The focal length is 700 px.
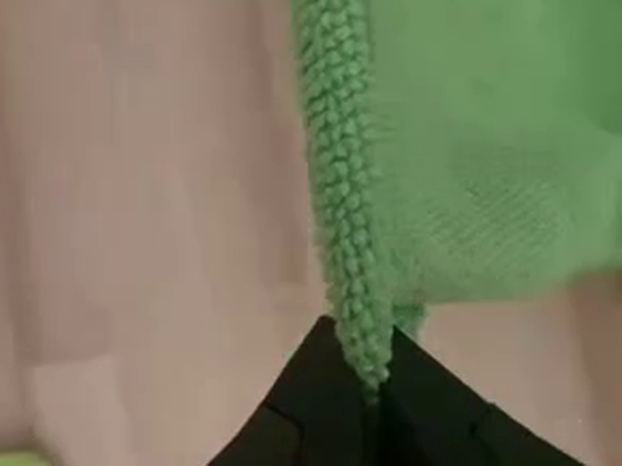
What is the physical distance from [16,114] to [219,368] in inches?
6.04

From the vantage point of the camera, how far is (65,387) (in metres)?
0.320

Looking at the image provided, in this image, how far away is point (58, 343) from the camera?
0.321m

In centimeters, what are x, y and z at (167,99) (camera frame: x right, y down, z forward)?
(-6.7, -6.2, 31.9)

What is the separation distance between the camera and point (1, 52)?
325 millimetres

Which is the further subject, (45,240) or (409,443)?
(45,240)

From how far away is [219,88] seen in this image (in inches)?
12.51

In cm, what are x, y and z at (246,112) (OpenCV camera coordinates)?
(-3.0, -5.5, 31.7)

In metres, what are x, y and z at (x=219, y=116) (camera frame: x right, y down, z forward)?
(-0.042, -0.054, 0.318)

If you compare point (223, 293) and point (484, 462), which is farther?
point (223, 293)

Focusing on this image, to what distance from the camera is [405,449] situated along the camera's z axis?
7.6 cm

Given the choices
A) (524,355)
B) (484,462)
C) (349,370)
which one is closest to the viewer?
(484,462)

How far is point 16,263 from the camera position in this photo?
1.058 ft

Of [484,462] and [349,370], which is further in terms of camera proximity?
[349,370]

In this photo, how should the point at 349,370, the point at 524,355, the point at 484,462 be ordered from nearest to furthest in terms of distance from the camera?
the point at 484,462 < the point at 349,370 < the point at 524,355

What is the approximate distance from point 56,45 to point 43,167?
0.190 ft

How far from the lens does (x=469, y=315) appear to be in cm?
30.9

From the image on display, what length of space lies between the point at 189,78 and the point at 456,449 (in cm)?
27.8

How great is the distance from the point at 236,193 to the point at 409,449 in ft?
0.821

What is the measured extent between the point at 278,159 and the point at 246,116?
0.081 ft

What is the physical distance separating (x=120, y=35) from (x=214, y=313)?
13.7 centimetres

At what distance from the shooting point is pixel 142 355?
0.318 meters

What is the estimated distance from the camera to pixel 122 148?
320 millimetres
